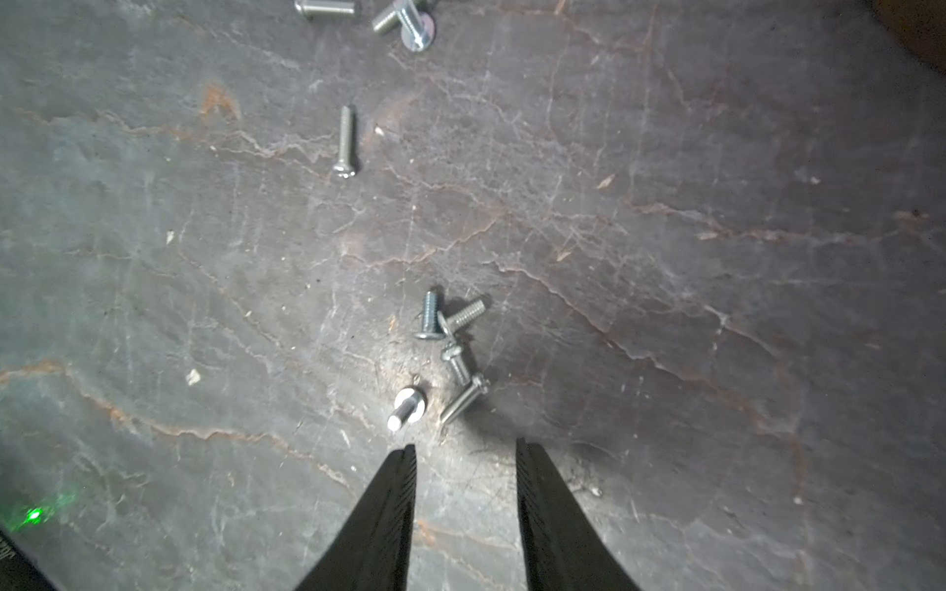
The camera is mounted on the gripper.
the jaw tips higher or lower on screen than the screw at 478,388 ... lower
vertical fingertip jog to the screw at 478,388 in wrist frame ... 0.005 m up
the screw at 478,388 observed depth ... 0.118 m
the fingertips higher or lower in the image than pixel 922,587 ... higher
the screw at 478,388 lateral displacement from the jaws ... 0.003 m right
